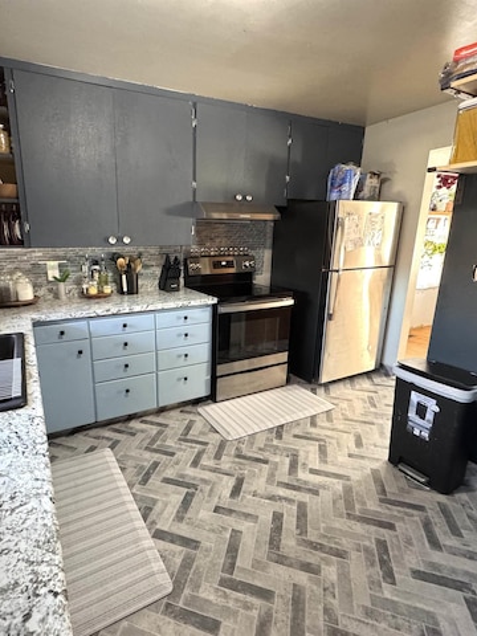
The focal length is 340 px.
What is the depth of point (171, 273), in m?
2.87
